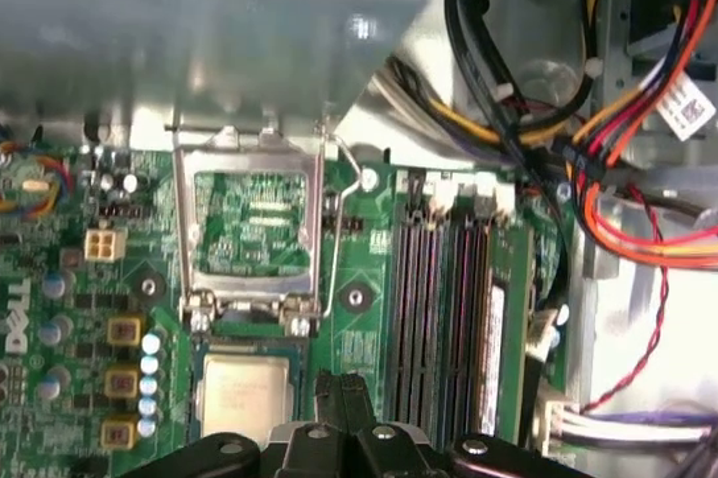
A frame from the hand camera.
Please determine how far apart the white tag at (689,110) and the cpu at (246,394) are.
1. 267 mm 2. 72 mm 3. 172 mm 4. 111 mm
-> 3.
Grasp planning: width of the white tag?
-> 14 mm.
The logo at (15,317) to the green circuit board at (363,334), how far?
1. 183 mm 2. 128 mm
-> 2.
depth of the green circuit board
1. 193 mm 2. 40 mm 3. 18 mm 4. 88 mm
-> 1.
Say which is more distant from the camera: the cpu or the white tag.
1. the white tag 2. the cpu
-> 2.
